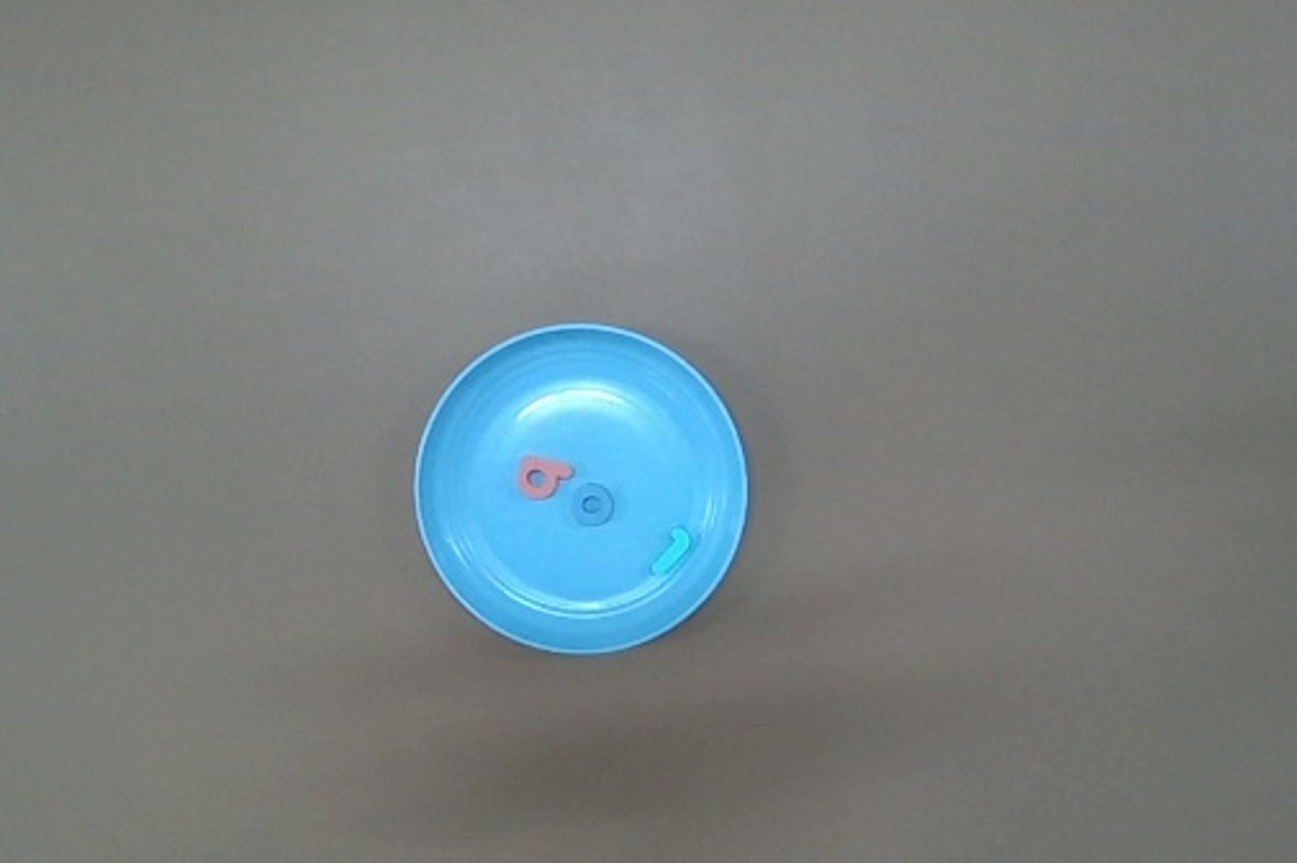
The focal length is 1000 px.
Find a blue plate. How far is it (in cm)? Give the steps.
Pixel: (581, 481)
Opposite edges: (417, 489), (746, 489)
Apparent span = 746 - 417 = 329 px
Real span ≈ 19.6 cm
Depth = focal length · real span / apparent span = 1000 · 19.6 / 329 = 59.6 cm
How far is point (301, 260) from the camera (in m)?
0.59
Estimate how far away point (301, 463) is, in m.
0.61
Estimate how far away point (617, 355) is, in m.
0.59
